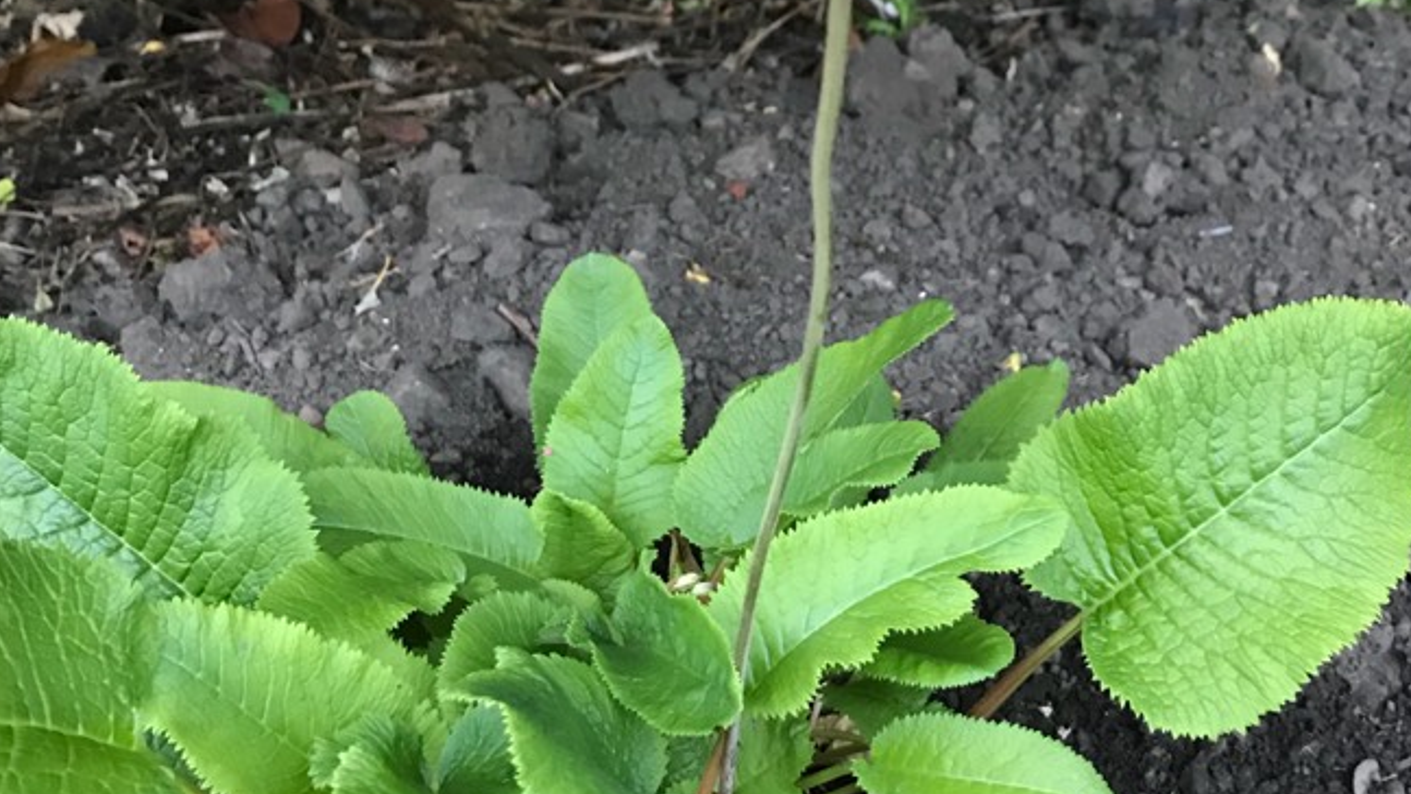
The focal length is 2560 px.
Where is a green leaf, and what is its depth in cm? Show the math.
Location: (1235, 509)
Edges: (1108, 688), (1388, 304)
Apparent span = √((1388 - 1108)² + (688 - 304)²) = 475 px
Physical span ≈ 14.2 cm
Distance = focal length · physical span / apparent span = 2560 · 14.2 / 475 = 76.5 cm
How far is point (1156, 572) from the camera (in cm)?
77.9
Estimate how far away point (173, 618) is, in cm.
68.2
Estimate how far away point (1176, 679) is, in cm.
75.7
